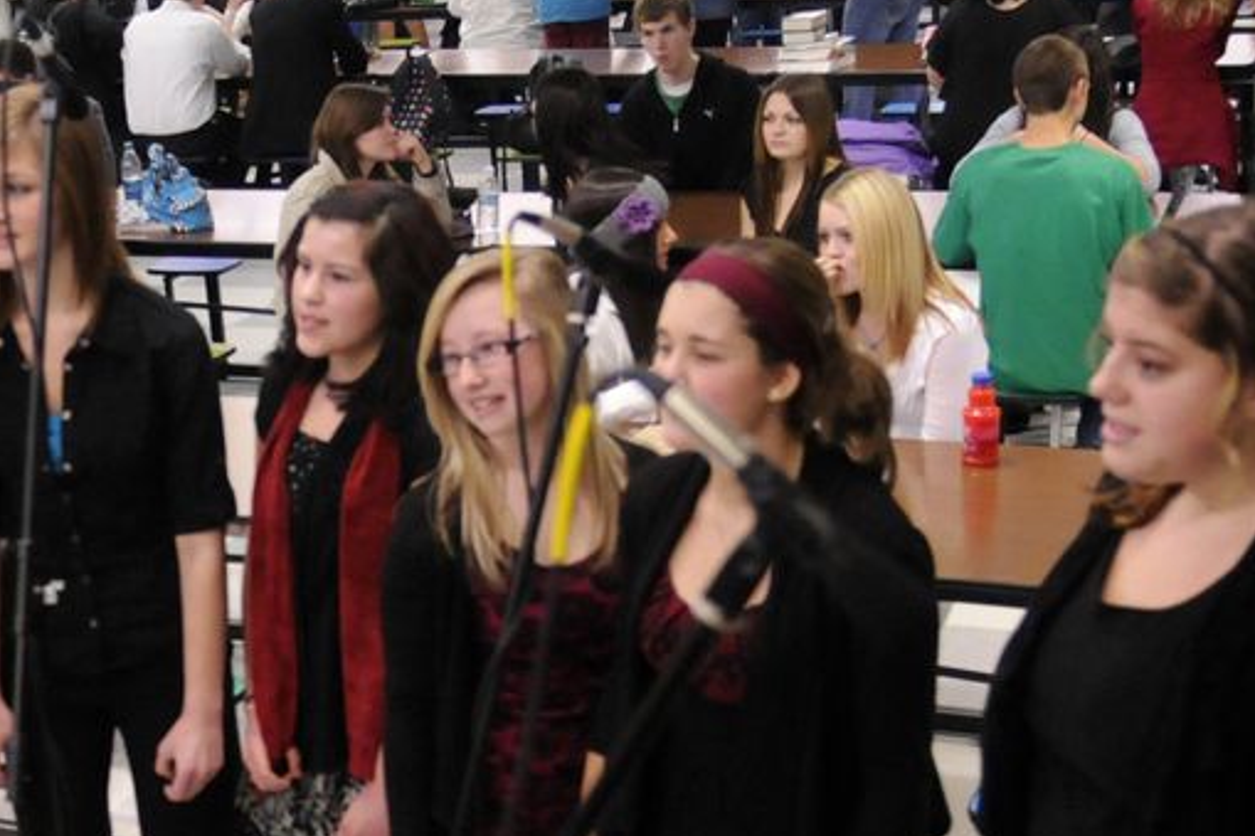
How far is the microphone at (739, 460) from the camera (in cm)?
126.0
